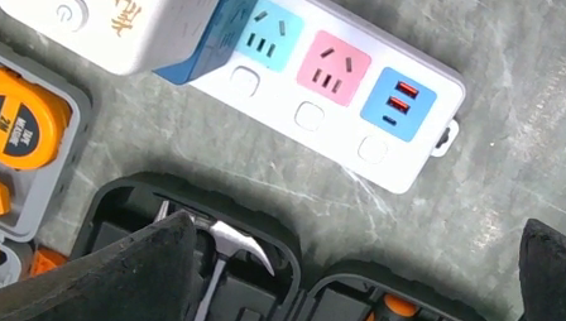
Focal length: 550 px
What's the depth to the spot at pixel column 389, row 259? 37.3 centimetres
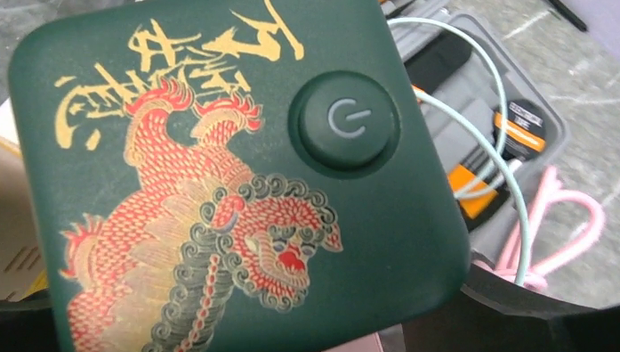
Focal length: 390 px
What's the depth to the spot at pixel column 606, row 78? 31.5 centimetres
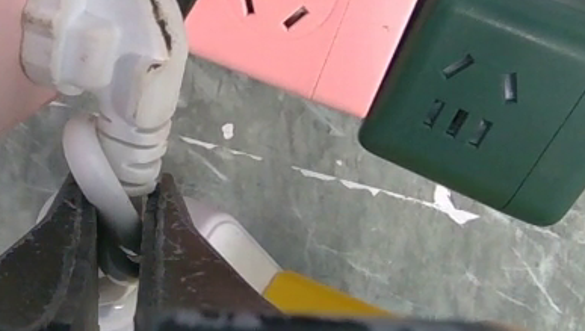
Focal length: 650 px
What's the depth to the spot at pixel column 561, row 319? 40.9 centimetres
